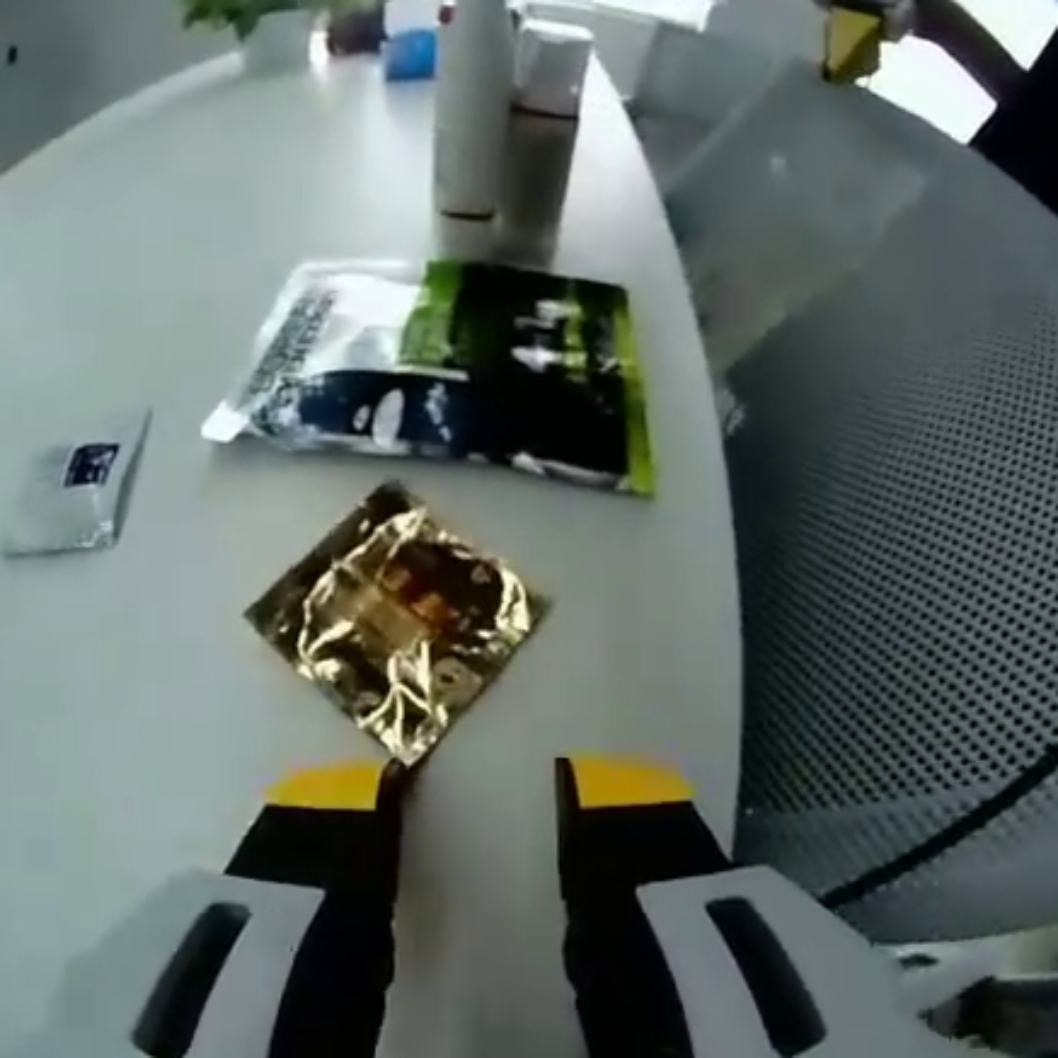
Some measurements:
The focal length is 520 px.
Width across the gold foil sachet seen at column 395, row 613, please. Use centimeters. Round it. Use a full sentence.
The breadth of the gold foil sachet seen at column 395, row 613 is about 6 centimeters.
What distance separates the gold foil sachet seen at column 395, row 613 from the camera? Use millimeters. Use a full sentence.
Along the camera's viewing axis, the gold foil sachet seen at column 395, row 613 is 142 millimeters out.
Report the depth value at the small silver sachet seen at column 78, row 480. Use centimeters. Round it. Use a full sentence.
From the viewpoint of this photo, the small silver sachet seen at column 78, row 480 is 16 centimeters away.
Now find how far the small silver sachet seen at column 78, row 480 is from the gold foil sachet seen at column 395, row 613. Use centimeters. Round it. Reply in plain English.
Straight-line distance, the gold foil sachet seen at column 395, row 613 to the small silver sachet seen at column 78, row 480: 14 centimeters.
